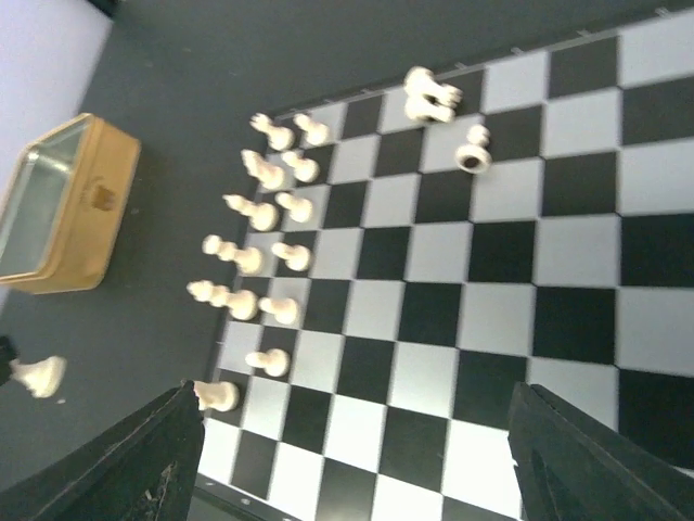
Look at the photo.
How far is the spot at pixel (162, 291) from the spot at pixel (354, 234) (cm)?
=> 21
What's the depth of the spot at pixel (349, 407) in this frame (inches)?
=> 9
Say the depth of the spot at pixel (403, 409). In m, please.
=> 0.20
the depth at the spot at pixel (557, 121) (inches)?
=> 8
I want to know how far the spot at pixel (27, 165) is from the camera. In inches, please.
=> 21
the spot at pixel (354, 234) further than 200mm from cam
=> yes
